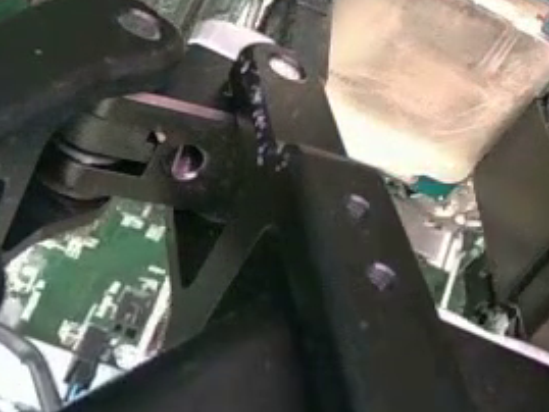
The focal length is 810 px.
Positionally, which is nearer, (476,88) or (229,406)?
(229,406)

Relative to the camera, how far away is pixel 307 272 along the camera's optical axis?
0.259ft

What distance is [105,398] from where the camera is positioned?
66mm

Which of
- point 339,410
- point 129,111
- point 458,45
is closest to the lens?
point 339,410

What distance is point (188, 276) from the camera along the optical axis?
0.352 ft

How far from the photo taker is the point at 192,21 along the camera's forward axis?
16.9 centimetres

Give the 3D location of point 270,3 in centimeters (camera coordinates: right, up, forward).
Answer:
(-0.1, 4.1, 16.0)

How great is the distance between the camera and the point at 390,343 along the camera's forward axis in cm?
7.2

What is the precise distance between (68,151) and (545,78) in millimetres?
85

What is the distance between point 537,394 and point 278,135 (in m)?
0.04

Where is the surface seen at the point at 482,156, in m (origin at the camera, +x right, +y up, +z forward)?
(0.040, 0.010, 0.154)

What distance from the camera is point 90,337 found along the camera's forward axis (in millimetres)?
242

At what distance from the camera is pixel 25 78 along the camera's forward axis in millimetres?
88

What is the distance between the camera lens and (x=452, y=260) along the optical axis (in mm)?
203

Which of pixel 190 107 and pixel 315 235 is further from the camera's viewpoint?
pixel 190 107

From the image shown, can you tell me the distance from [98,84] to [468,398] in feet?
0.18

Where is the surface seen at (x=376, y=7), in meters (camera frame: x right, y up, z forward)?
(0.017, 0.034, 0.135)

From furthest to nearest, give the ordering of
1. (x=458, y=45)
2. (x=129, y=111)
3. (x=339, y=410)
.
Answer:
(x=458, y=45), (x=129, y=111), (x=339, y=410)

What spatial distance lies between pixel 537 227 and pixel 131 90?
0.07 m

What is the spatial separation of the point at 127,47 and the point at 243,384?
0.158ft

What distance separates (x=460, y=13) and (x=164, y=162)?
0.196 feet

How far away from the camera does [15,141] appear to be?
84 mm

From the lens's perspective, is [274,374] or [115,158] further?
[115,158]
